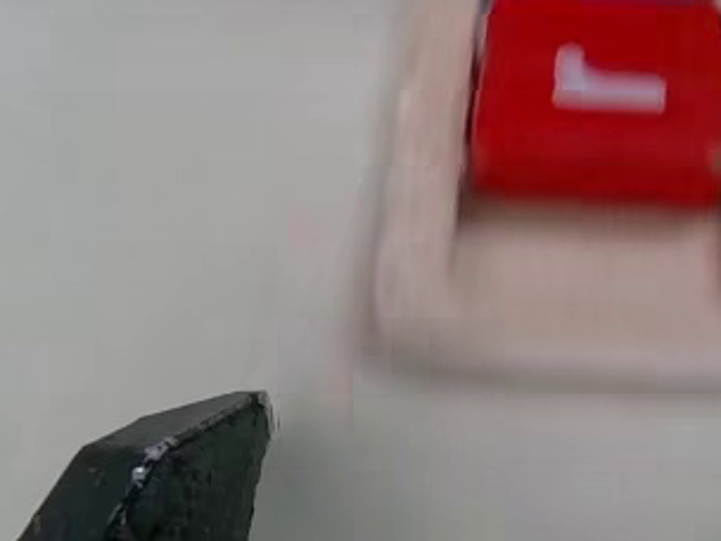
Query: How far away does the spot at pixel x=466, y=390 sit from the point where this was shot?
[a] 0.100 m [b] 0.201 m [c] 0.050 m
Result: a
Query: Identify the one closer to the camera: the spot at pixel x=579, y=10 or the spot at pixel x=717, y=537.
[a] the spot at pixel x=579, y=10 [b] the spot at pixel x=717, y=537
Result: b
Query: Can you tell how far the spot at pixel x=333, y=402 is from the camera?
[a] 0.101 m [b] 0.054 m
Result: a
Query: Quick one: depth of the spot at pixel x=575, y=155?
[a] 0.052 m [b] 0.105 m
Result: b
Query: Between the spot at pixel x=575, y=155 and the spot at pixel x=466, y=390, what's the distance?
[a] 0.014 m [b] 0.029 m
Result: b
Query: Please report the distance between the lens and the spot at pixel x=613, y=435.
[a] 0.032 m [b] 0.055 m [c] 0.095 m
Result: c
Query: Tell me the distance between the camera and the spot at pixel x=579, y=501.
[a] 0.091 m [b] 0.031 m [c] 0.053 m [d] 0.018 m
Result: a
